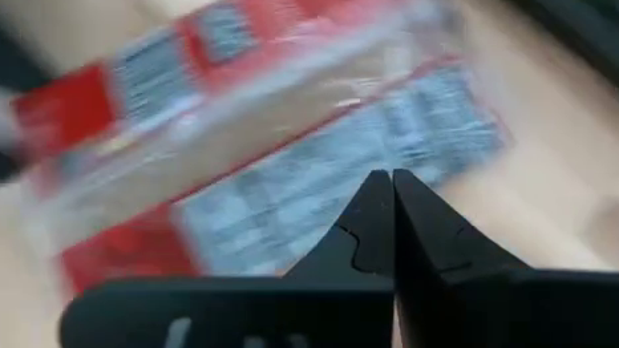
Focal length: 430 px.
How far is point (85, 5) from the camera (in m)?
0.177
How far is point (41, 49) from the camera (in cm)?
17.5
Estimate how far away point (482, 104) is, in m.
0.154
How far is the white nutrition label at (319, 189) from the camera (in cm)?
15.2
